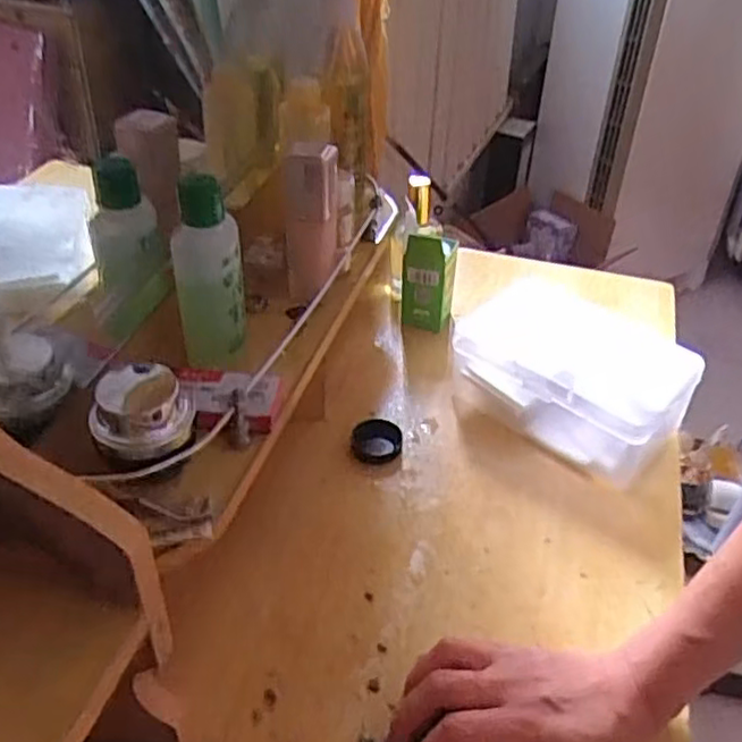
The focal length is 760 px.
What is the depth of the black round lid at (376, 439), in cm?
58.7
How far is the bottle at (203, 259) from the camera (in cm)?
46.5
